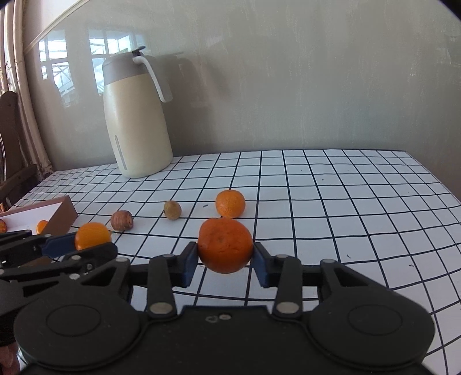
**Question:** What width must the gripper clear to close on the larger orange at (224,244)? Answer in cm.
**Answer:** 3.5 cm.

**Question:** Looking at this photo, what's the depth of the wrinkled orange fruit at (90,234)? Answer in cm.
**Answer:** 15.8 cm.

